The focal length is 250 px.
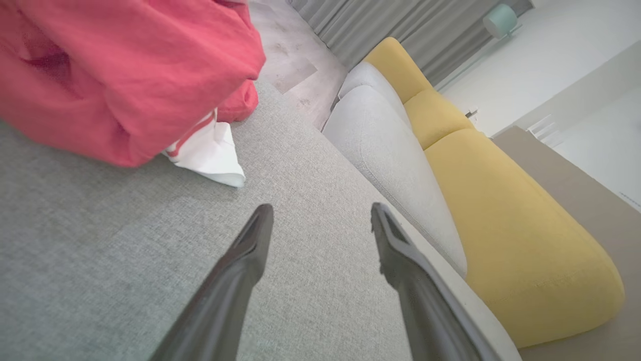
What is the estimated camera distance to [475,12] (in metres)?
2.841

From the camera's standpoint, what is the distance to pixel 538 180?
1.233 m

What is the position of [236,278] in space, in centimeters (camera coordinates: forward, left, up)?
(7.0, 2.5, -2.5)

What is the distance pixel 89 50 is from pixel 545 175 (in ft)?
5.529

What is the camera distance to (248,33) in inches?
6.18

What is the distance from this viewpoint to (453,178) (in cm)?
122.2

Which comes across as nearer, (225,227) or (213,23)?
(213,23)

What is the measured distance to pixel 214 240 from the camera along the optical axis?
6.15 inches

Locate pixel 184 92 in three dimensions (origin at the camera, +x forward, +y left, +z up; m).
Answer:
(0.117, 0.066, 0.048)

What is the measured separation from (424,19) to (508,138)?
88.03 inches

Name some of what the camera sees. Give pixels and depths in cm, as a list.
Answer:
- garment [119,75]: 9.7 cm

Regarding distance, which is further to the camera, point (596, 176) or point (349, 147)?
point (596, 176)

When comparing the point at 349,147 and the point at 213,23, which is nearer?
the point at 213,23

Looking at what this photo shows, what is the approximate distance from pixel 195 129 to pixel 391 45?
2.784 m

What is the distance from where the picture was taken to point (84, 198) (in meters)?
0.120

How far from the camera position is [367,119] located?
88.1 centimetres

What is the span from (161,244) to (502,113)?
231.4cm

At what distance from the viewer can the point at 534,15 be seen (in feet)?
8.355
